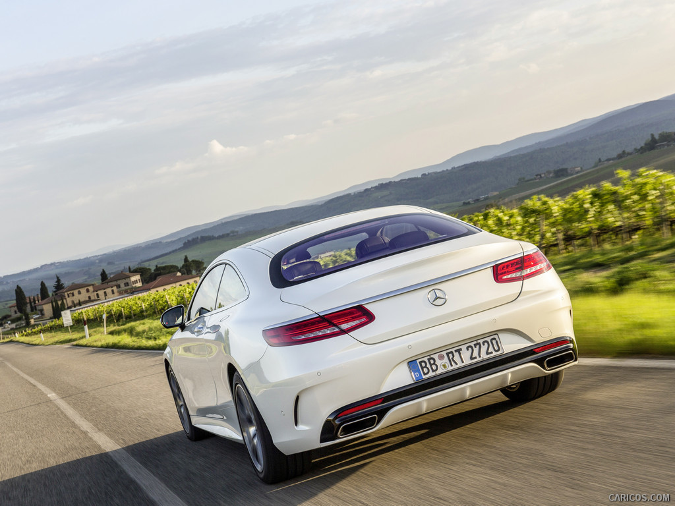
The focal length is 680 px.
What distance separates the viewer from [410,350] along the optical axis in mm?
3811

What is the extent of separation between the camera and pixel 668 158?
5938cm

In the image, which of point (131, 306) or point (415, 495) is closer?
point (415, 495)

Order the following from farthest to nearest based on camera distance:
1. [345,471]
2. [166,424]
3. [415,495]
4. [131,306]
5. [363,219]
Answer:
[131,306] > [166,424] > [363,219] > [345,471] > [415,495]

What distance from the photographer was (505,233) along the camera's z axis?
1786cm

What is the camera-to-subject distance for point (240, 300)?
464 cm

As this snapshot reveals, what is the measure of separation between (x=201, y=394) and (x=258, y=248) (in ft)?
4.93

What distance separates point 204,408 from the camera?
224 inches

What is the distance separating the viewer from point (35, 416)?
10.5 m

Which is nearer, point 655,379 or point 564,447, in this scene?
point 564,447

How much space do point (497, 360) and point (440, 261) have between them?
0.67 metres

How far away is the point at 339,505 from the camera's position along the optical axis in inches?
150

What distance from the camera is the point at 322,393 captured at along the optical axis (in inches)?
149

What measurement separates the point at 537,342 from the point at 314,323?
1.41m

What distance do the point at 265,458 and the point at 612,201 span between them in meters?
12.7

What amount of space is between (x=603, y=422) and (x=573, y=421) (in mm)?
195

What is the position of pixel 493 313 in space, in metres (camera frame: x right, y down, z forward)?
(0.92, 0.36, 4.00)

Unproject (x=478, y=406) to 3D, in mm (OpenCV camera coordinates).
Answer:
(1094, 1192, 5270)

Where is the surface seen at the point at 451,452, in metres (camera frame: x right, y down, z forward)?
(0.72, 1.26, 4.27)

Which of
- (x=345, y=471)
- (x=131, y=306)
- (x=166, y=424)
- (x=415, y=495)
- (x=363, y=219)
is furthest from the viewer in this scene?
(x=131, y=306)

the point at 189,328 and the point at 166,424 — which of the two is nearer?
the point at 189,328

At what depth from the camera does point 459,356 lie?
3.93m

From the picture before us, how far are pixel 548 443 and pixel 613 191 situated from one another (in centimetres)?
1188
